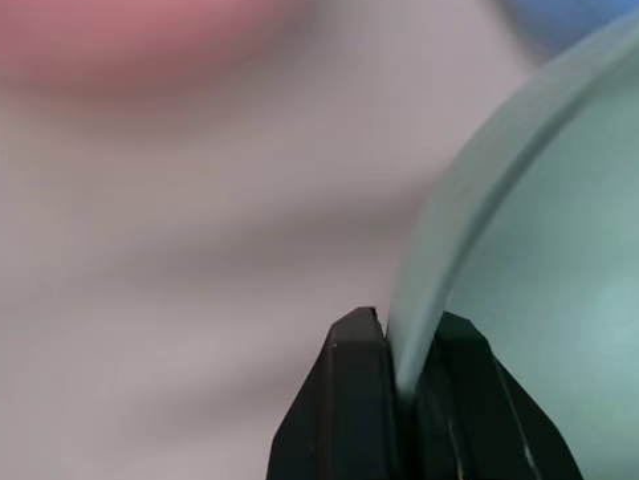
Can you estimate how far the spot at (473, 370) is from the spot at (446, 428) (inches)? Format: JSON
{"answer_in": 0.4}
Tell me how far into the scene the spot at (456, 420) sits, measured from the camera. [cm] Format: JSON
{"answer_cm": 6.3}
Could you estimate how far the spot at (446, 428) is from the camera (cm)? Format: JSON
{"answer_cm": 6.3}
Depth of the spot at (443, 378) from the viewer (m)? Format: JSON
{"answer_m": 0.068}
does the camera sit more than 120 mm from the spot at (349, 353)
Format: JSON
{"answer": false}
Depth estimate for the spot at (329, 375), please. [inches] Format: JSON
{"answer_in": 2.7}
